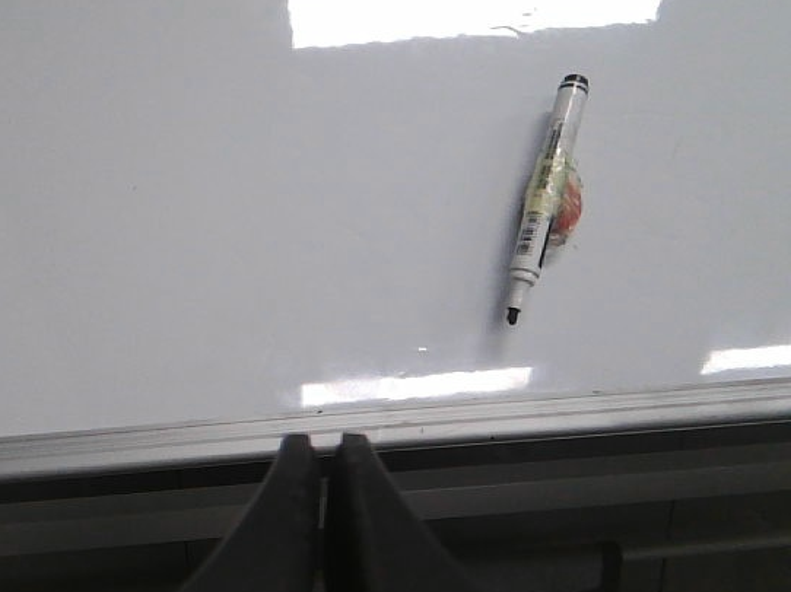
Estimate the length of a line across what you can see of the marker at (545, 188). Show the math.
True size ≈ 13.3 cm
Opposite edges: (509, 322), (576, 74)
Size in the image = √((576 − 509)² + (322 − 74)²) = 257 px
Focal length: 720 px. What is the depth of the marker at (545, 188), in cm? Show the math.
Depth = focal length × true size ÷ size in the image = 720 × 13.3 ÷ 257 = 37.3 cm
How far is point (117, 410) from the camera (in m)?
0.337
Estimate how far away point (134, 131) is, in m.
0.369
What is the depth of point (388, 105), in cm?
38.3
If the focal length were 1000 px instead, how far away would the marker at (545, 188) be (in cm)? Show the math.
Depth = focal length × true size ÷ size in the image = 1000 × 13.3 ÷ 257 = 51.8 cm
